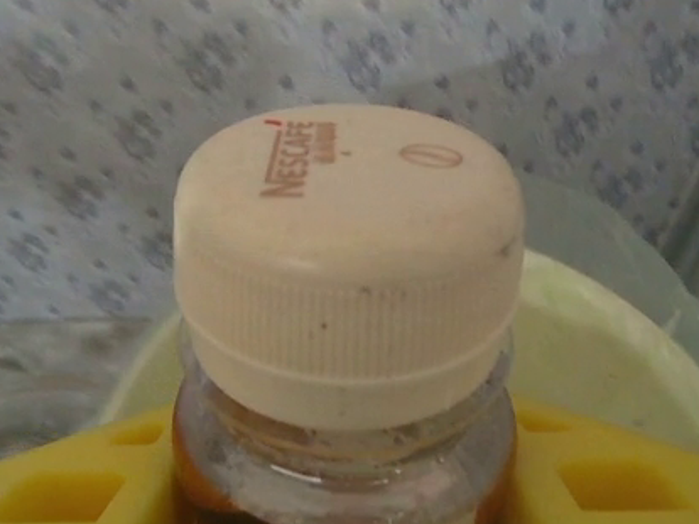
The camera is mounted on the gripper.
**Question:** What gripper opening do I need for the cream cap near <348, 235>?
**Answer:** 0.033 metres.

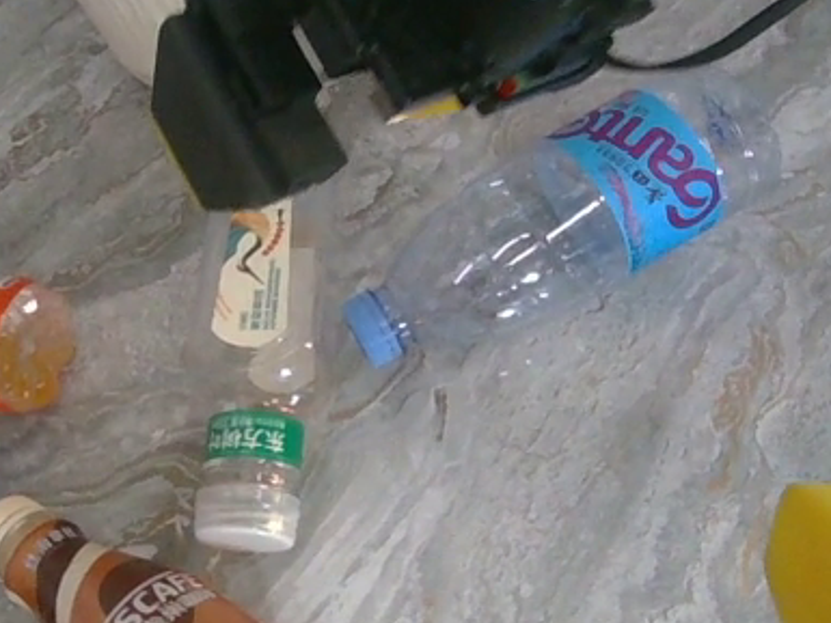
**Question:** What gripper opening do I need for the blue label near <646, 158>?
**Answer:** 0.046 metres.

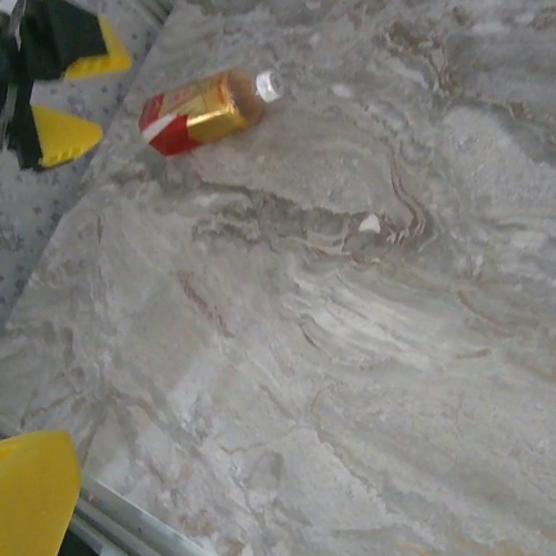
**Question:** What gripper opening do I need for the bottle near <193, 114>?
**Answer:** 0.065 metres.

